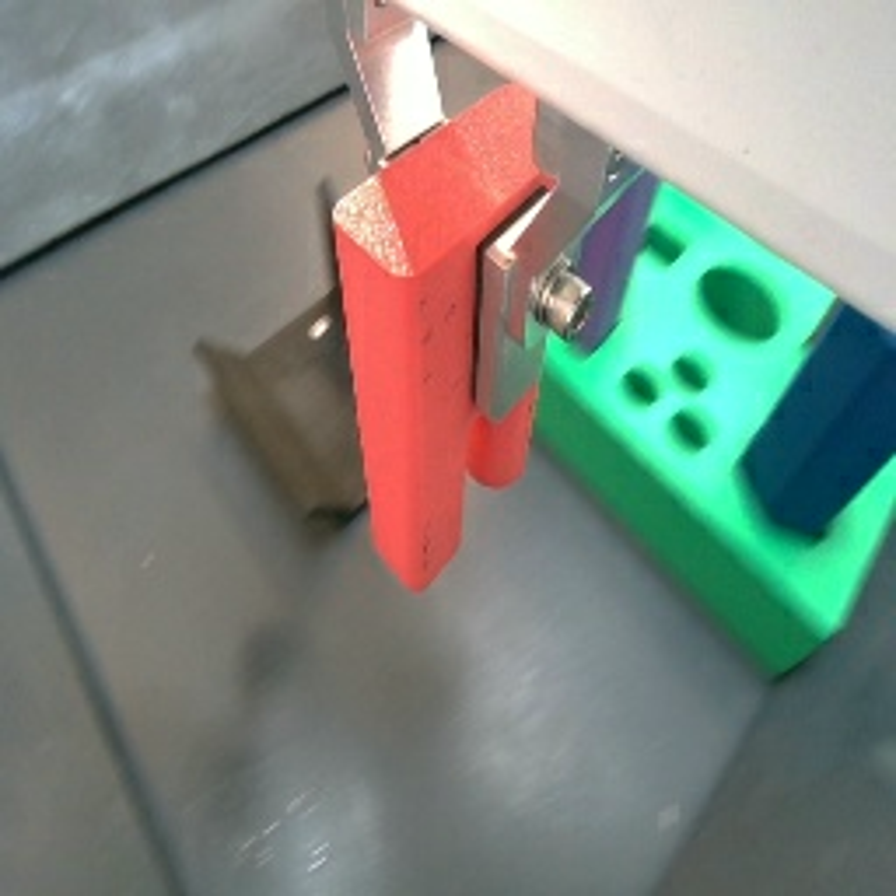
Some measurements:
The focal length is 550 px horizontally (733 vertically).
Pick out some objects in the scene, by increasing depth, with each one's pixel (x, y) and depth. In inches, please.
- blue plastic block: [834, 428]; 8.9 in
- green block with holes: [659, 421]; 11.7 in

